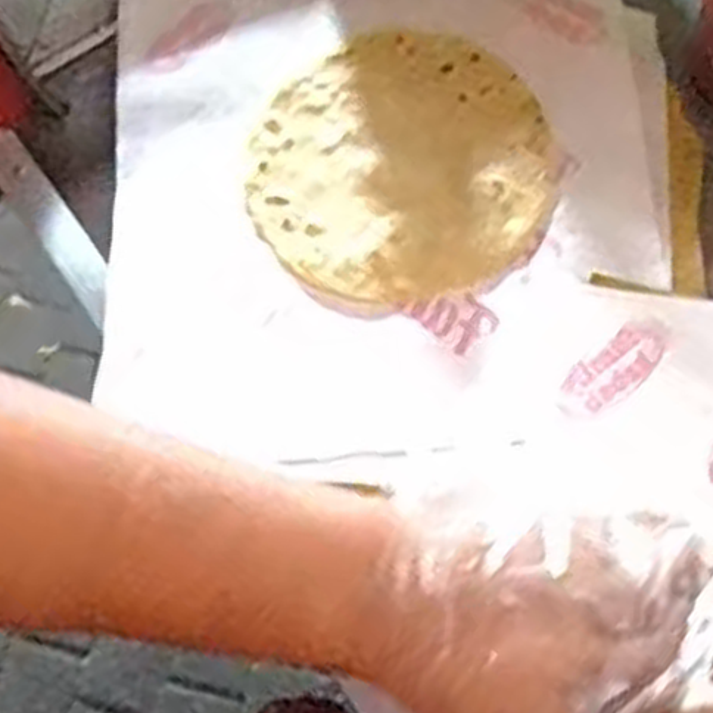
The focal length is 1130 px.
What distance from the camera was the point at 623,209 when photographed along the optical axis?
0.50 metres

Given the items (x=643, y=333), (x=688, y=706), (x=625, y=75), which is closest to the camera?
(x=688, y=706)

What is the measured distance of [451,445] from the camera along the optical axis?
472 mm

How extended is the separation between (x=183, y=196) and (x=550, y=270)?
17.4 cm

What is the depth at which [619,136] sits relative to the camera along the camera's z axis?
512 mm

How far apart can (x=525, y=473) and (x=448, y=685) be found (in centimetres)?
11.2

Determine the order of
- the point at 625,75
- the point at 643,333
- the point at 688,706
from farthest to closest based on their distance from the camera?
the point at 625,75
the point at 643,333
the point at 688,706

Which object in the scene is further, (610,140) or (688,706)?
(610,140)

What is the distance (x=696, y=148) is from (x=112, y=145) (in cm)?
27.6

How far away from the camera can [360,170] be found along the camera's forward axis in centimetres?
53.0

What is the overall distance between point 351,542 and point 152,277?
184mm

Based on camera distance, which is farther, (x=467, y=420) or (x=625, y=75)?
(x=625, y=75)

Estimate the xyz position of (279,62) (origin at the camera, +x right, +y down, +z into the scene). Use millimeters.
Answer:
(-38, -145, 552)

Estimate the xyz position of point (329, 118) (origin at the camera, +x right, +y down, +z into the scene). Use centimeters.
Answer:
(-1.3, -11.5, 54.1)

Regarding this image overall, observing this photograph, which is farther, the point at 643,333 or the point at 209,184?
the point at 209,184

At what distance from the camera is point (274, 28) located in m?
0.56

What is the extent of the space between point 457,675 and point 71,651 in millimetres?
193

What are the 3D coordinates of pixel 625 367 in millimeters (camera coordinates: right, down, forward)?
(113, 5, 471)

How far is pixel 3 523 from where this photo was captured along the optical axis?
1.253ft

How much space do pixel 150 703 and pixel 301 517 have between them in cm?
16.4

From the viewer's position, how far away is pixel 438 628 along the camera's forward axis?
377 millimetres

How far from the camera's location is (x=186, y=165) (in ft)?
1.77

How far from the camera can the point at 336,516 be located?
0.38 metres
